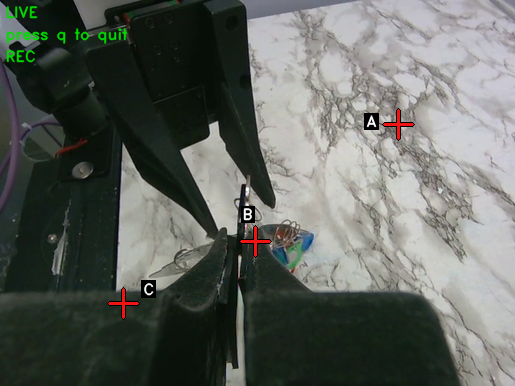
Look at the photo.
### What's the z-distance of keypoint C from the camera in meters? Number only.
0.035

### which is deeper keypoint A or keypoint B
keypoint A

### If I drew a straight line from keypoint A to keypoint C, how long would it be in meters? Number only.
0.477

